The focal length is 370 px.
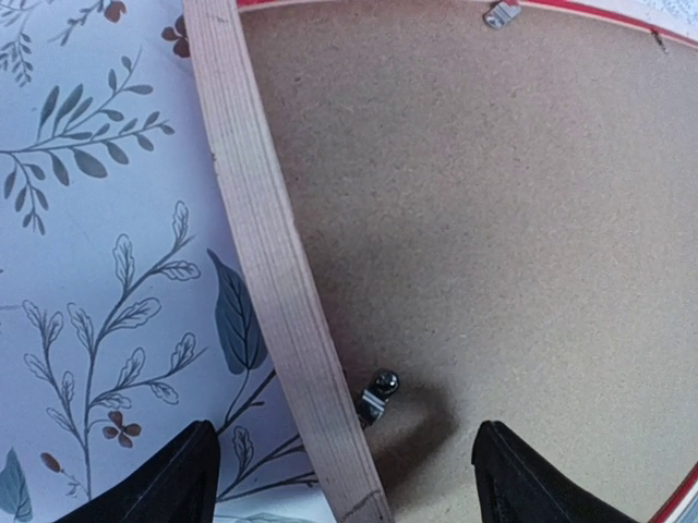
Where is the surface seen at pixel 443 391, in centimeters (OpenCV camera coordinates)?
(3.0, 4.1, 10.5)

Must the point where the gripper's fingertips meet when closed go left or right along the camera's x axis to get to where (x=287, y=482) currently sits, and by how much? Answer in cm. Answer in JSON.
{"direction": "left", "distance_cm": 1.9}

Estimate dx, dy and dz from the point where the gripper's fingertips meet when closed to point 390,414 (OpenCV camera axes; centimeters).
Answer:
(1.3, -0.6, 0.8)

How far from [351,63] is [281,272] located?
0.07m

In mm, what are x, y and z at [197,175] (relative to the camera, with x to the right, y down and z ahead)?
(-42, -23, 98)

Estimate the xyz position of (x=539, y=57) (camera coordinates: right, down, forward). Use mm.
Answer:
(75, -78, 117)

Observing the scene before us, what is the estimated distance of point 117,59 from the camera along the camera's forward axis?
9.1cm

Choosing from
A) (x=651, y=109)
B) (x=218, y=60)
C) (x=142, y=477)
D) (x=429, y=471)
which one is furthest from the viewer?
(x=651, y=109)

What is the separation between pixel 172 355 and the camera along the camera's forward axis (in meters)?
0.09

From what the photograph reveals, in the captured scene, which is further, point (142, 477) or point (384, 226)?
point (384, 226)

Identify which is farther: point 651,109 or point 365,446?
point 651,109

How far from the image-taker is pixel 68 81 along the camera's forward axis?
0.09 metres

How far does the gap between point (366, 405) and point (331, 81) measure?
0.311 ft

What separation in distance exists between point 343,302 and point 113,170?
0.251 ft

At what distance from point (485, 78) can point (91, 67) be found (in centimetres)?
13.2

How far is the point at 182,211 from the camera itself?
0.10m

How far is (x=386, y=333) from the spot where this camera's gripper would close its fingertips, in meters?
0.03

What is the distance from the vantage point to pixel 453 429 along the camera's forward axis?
10.6 centimetres

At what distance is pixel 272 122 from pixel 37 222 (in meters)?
0.08

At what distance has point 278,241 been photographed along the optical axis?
8.1 centimetres

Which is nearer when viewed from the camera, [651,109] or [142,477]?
[142,477]

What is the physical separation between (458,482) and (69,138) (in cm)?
16.7

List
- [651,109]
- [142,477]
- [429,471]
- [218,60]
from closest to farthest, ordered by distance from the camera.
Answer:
[142,477], [218,60], [429,471], [651,109]

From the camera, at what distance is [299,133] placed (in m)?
0.10

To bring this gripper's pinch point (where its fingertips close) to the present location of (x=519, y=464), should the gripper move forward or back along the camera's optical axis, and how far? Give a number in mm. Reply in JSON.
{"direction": "back", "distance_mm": 26}

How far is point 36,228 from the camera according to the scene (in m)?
0.08

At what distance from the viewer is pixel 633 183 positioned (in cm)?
12.5
